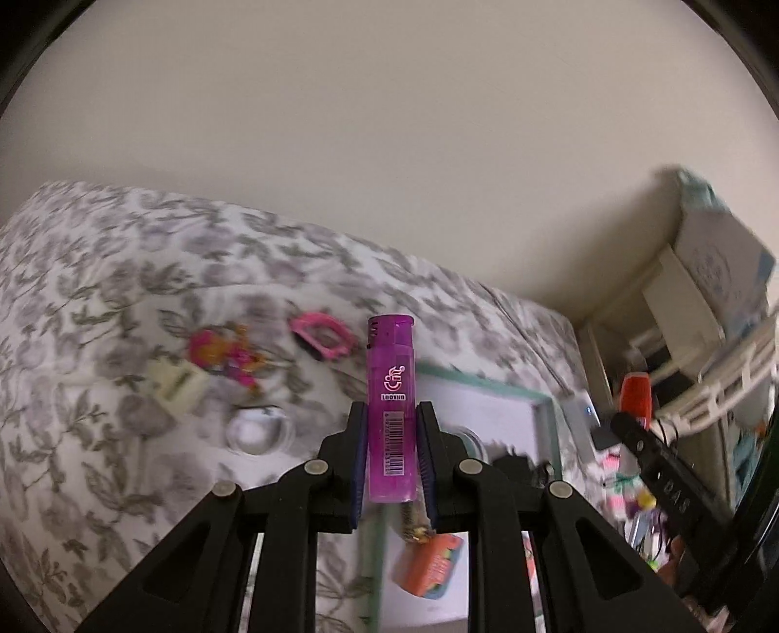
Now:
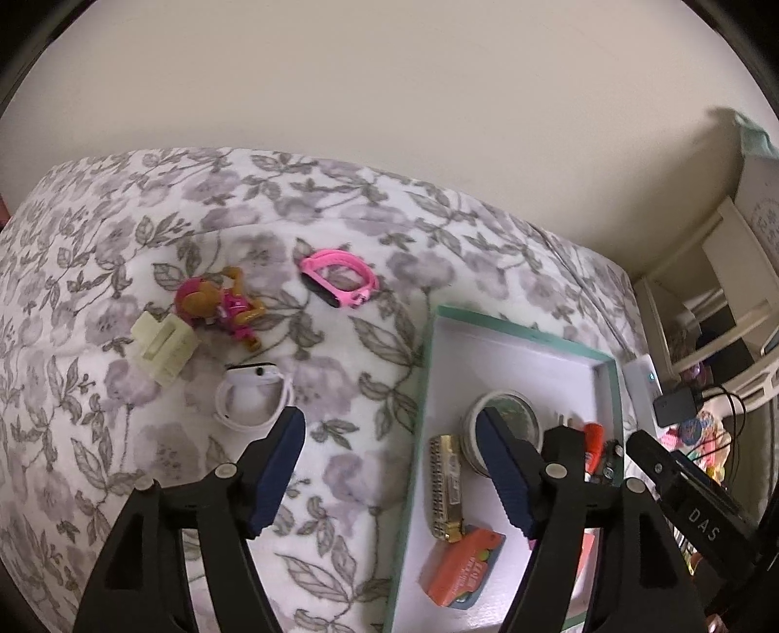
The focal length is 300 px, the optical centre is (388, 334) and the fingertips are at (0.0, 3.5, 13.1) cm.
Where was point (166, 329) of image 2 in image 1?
[181, 373]
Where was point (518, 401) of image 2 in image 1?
[466, 434]
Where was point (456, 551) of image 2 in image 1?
[425, 551]
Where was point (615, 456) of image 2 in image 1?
[546, 474]
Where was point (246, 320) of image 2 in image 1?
[251, 369]
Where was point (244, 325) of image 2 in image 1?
[249, 373]
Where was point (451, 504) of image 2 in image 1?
[416, 513]
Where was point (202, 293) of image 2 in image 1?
[214, 345]
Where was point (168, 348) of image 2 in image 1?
[187, 390]
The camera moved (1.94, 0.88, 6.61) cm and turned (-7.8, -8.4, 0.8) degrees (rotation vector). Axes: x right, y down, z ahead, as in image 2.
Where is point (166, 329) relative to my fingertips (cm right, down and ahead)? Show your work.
Same point in image 1: (181, 373)
Lens distortion: too large to triangulate
Estimated depth ≈ 18.4 cm
Right of the camera ≈ -17.1 cm
Down from the camera ≈ -0.4 cm
From the fingertips = (right, down, depth) - fingertips = (-17.1, -0.4, 18.4) - (0.0, 3.5, 13.1) = (-17.1, -3.9, 5.3) cm
Between the fingers? no
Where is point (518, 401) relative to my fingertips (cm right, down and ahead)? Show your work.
Same point in image 1: (466, 434)
Lens distortion: small
Without the rotation = (466, 434) rotated by (7.8, 8.4, -0.8) degrees = (513, 393)
Shift in y = 393 - 401 = -8 px, too small to triangulate
Estimated depth ≈ 21.5 cm
Right of the camera ≈ 10.2 cm
Down from the camera ≈ 5.2 cm
From the fingertips = (right, down, depth) - fingertips = (10.2, 5.2, 21.5) - (0.0, 3.5, 13.1) = (10.2, 1.7, 8.4) cm
Between the fingers? no
